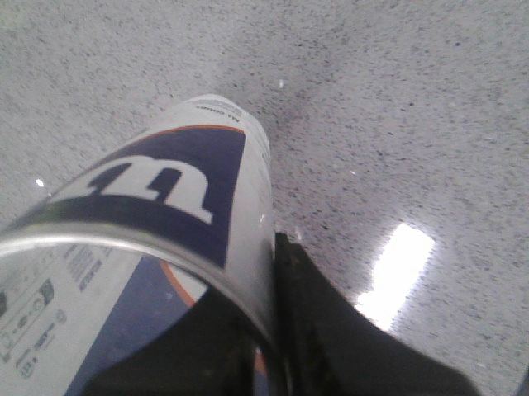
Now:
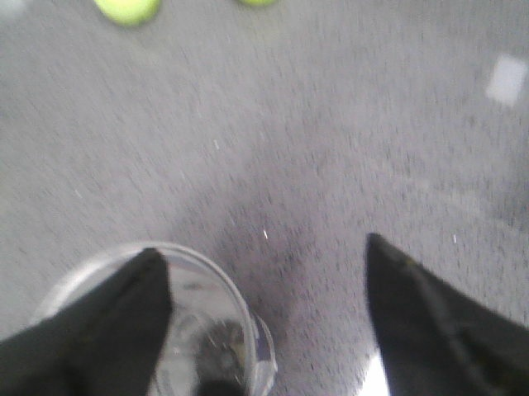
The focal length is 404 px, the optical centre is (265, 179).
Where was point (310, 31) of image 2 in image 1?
out of view
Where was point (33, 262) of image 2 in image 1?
[64, 53]
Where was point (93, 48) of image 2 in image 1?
out of view
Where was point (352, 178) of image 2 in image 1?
out of view
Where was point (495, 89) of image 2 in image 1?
out of view
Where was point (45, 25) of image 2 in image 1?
out of view
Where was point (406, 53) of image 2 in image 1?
out of view
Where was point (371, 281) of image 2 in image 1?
on the gripper
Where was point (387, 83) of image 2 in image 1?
out of view
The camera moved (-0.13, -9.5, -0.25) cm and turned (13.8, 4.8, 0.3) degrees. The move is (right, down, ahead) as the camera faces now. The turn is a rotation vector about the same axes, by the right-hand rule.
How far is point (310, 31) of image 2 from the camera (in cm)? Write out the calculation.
Match in image 1: out of view, so can't triangulate
Estimated depth ≈ 43.4 cm
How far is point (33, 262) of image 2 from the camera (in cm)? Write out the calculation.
Match in image 1: (64, 53)
Lens distortion: small
With the camera's turn undone = (64, 53) rotated by (-13.8, -4.8, -0.3) degrees = (30, 152)
Parallax in y = 152 - 262 = -110 px
Pixels from centre = 152 - 179 = -27 px
Depth = (focal length · move down - pixels from centre · move ahead) / parallax = (404 · (-9.5) - (-27) · (-0.25)) / (-110) = (-3838 - 6.75) / (-110) = -3844.75 / (-110) = 35.0 cm
